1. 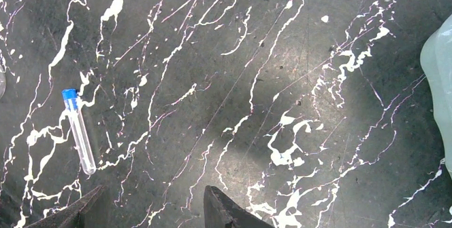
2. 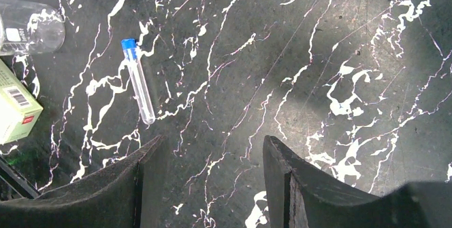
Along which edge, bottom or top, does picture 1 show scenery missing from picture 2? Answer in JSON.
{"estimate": "top"}
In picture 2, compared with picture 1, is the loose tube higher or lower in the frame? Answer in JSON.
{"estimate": "higher"}
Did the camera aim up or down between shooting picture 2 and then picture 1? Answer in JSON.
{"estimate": "up"}
